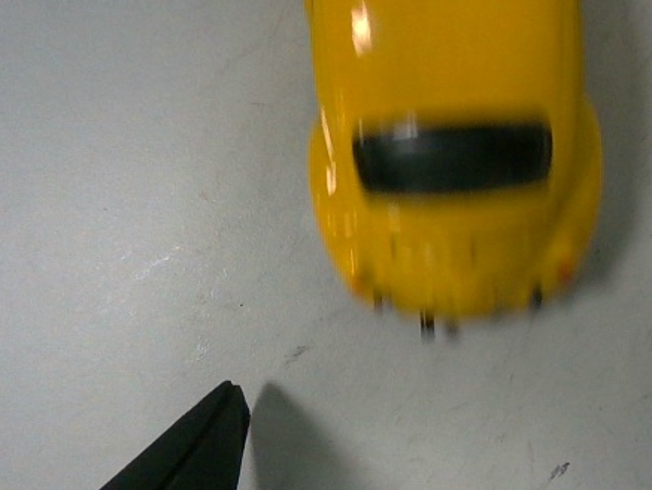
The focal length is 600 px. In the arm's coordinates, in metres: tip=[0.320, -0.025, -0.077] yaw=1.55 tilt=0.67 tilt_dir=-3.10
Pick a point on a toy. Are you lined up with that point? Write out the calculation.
Toy: pixel (457, 144)
Going straight down, the gripper lands at: (457, 386)
Error right in the picture ≈ -0.002 m
Error up in the picture ≈ 0.033 m
Picture right, in the arm's axes = (cos(yaw), sin(yaw)) = (cos(1.55), sin(1.55)) = (0.021, 1.000)
Picture up, in the arm's axes = (-sin(yaw), cos(yaw)) = (-1.000, 0.021)
Move = error right * picture right + error up * picture up = -0.002 * (0.021, 1.000) + 0.033 * (-1.000, 0.021) = (-0.033, -0.001) m
Goal = tip + move = (0.320, -0.025) + (-0.033, -0.001) = (0.287, -0.026) m
Distance to move = sqrt((-0.033)^2 + (-0.001)^2) = 0.033 m
Lined up (within 0.02 m)? 0.033 >= 0.02, so no
